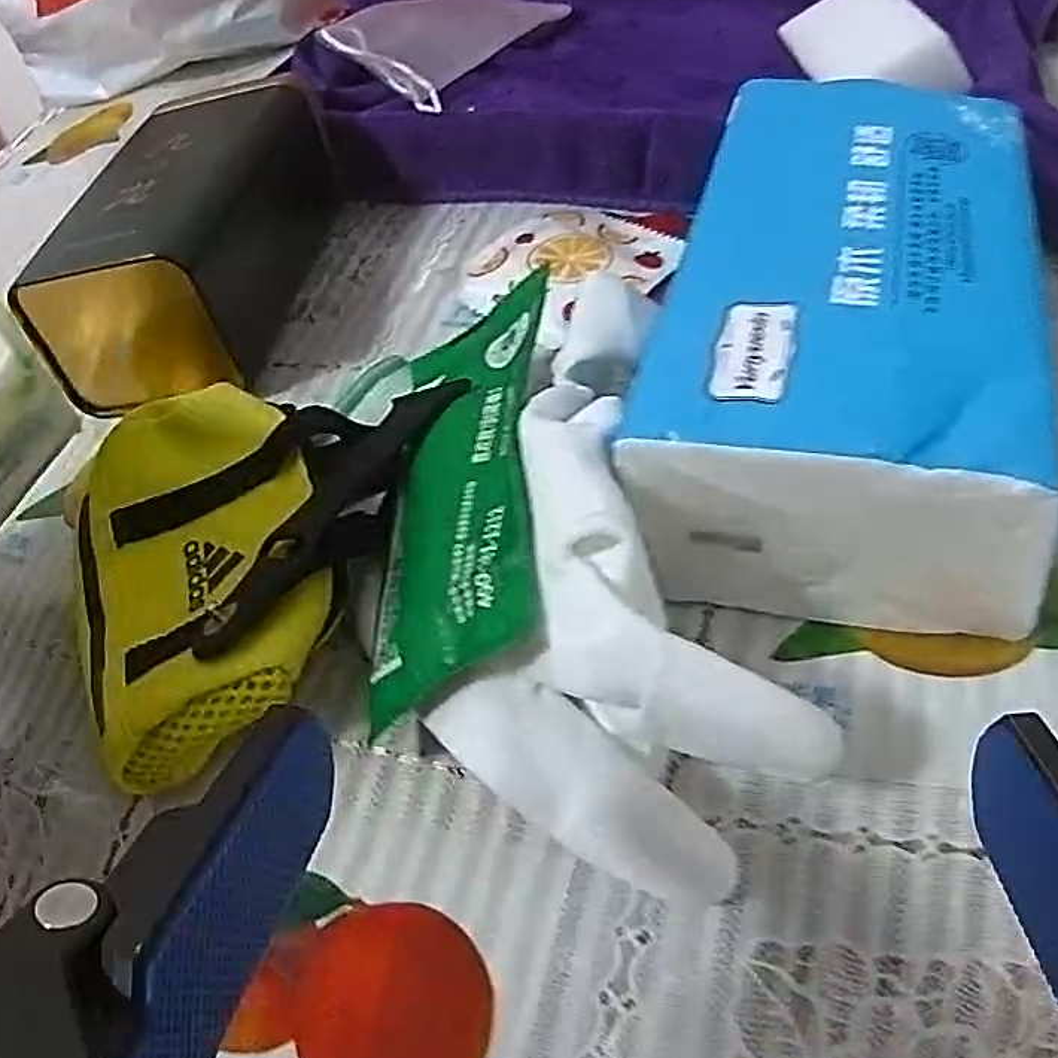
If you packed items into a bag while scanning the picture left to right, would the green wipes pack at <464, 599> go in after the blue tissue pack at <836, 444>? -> no
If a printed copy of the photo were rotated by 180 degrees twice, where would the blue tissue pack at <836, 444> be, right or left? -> right
